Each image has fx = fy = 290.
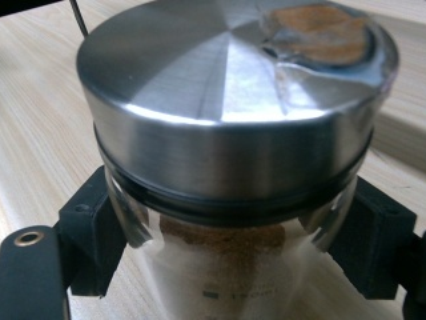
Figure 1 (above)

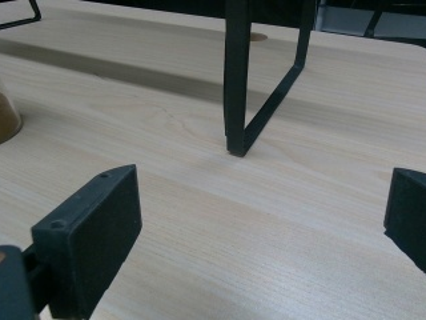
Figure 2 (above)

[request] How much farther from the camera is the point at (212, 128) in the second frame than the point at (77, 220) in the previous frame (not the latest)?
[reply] 4.4 cm
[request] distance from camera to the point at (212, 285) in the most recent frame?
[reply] 6.1 cm
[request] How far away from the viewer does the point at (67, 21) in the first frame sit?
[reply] 38.8 cm
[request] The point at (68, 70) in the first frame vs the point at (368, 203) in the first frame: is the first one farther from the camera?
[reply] yes
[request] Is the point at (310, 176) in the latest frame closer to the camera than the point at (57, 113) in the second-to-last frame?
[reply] yes
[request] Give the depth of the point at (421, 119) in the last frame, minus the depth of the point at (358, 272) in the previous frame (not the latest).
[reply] 3.5 cm
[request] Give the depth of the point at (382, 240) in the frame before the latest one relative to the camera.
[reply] 7.1 cm
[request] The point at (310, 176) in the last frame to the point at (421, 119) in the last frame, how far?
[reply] 6.6 cm
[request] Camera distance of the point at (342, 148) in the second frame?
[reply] 9.8 cm
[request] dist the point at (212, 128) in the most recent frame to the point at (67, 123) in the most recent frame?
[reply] 5.6 cm
